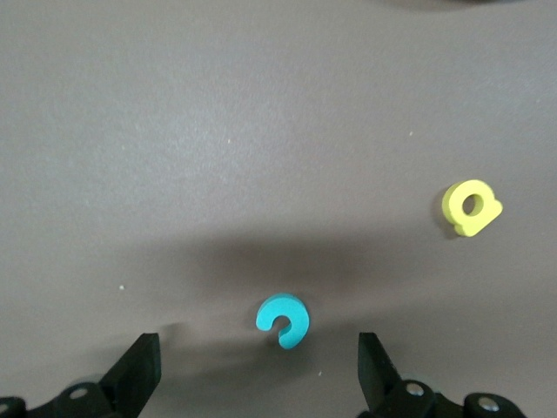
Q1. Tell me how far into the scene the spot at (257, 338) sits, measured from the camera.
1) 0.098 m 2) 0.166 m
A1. 2

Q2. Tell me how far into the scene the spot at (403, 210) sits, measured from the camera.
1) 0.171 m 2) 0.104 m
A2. 1

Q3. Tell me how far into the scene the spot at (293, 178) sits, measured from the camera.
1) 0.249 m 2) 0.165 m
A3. 2

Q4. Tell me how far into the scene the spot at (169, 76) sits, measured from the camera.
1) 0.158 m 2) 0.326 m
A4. 1

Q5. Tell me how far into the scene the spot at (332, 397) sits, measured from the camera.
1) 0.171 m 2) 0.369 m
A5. 1

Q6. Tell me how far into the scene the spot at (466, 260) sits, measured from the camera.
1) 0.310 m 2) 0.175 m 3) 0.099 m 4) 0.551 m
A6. 2

